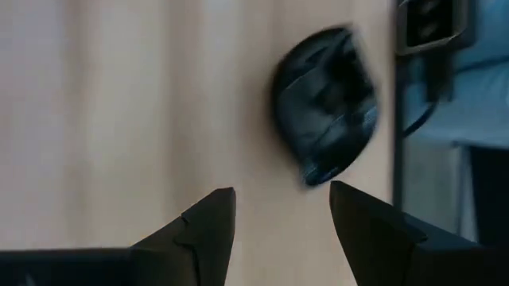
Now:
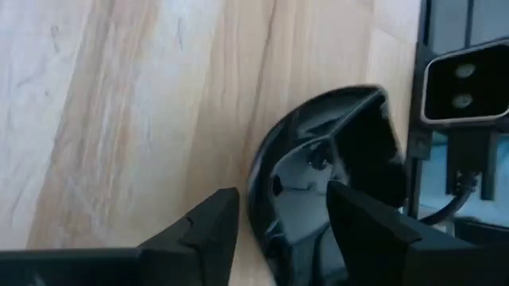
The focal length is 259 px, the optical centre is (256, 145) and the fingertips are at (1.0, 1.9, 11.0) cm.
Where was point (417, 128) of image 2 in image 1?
[398, 56]
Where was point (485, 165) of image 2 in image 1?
[448, 77]
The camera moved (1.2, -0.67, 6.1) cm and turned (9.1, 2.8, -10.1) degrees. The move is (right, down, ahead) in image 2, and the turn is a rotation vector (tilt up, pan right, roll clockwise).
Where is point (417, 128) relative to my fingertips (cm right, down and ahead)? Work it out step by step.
Match in image 1: (398, 56)
Lens distortion: small
With the camera's turn undone = (398, 56) rotated by (-9.1, -2.8, 10.1) degrees = (387, 125)
Disparity in x = 387 − 417 = -30 px
Pixels from centre = 387 − 256 = 131 px
Depth = (focal length × move right − pixels from centre × move ahead) ÷ disparity = (259 × 1.2 − 131 × 6.1) ÷ (-30) = (310.8 − 799.1) ÷ (-30) = -488.3 ÷ (-30) = 16.3 cm
Right of the camera = (x − centre x) × depth ÷ focal length = (417 − 256) × 16.3 ÷ 259 = 10.1 cm
Down from the camera = (y − centre y) × depth ÷ focal length = (128 − 145) × 16.3 ÷ 259 = -1.1 cm
From the fingertips = (right, down, depth) − fingertips = (10.1, -1.1, 16.3) − (1.0, 1.9, 11.0) = (9.1, -3.0, 5.3) cm
Would the fingertips close on that exact spot? no
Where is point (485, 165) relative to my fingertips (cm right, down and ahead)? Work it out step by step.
Match in image 1: (448, 77)
Lens distortion: small
With the camera's turn undone = (448, 77) rotated by (-9.1, -2.8, 10.1) degrees = (431, 152)
Disparity in x = 431 − 485 = -54 px
Pixels from centre = 431 − 256 = 175 px
Depth = (focal length × move right − pixels from centre × move ahead) ÷ disparity = (259 × 1.2 − 175 × 6.1) ÷ (-54) = (310.8 − 1067.5) ÷ (-54) = -756.7 ÷ (-54) = 14.0 cm
Right of the camera ≈ 12.6 cm
Down from the camera ≈ 1.1 cm
From the fingertips = (right, down, depth) − fingertips = (12.6, 1.1, 14.0) − (1.0, 1.9, 11.0) = (11.6, -0.8, 3.0) cm
Would the fingertips close on that exact spot? no
